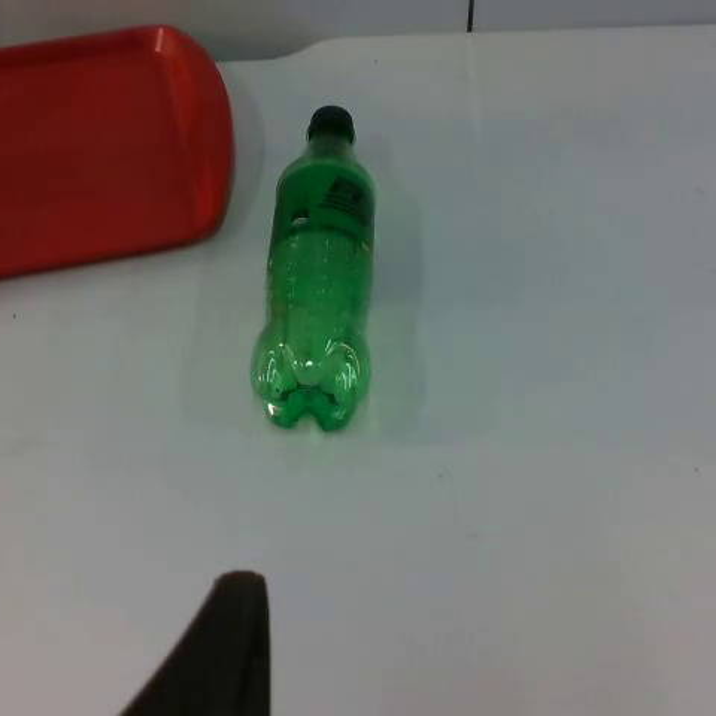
- If the photo were rotated 90 degrees clockwise, which would be further left: the bottle at column 312, row 357 or the black cap at column 331, row 120? Format: JSON
- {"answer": "the bottle"}
- Trimming the picture strip by strip from its top, does the black cap at column 331, row 120 survive longer than the bottle at column 312, row 357? Format: JSON
- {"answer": "no"}
